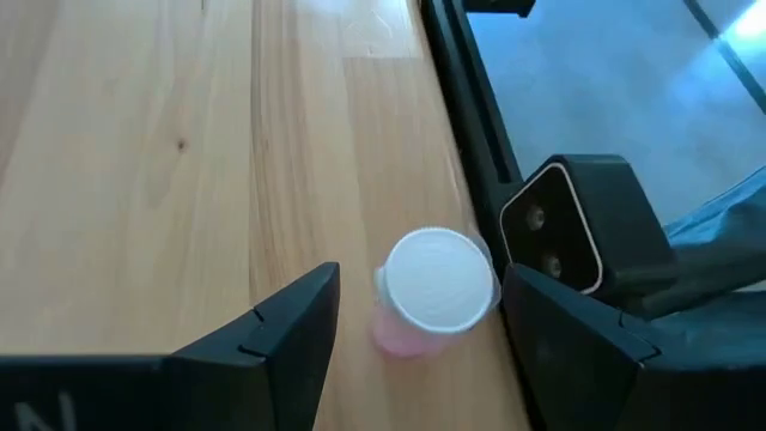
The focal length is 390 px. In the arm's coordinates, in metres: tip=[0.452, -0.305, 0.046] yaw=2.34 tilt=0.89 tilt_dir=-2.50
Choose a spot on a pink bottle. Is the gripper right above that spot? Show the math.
Pink bottle: pixel (433, 291)
Spot straight below the gripper: (422, 286)
Error right in the image ≈ -0.001 m
Error up in the image ≈ -0.006 m
Image right, in the arm's axes = (cos(yaw), sin(yaw)) = (cos(2.34), sin(2.34)) = (-0.696, 0.718)
Image up, in the arm's axes = (-sin(yaw), cos(yaw)) = (-0.718, -0.696)
Move = error right × image right + error up × image up = -0.001 × (-0.696, 0.718) + (-0.006) × (-0.718, -0.696) = (0.005, 0.003) m
Goal = tip + move = (0.452, -0.305) + (0.005, 0.003) = (0.457, -0.302) m
Distance to move = √(0.005² + 0.003²) = 0.006 m
Lined up (within 0.02 m)? 0.006 < 0.02, so yes
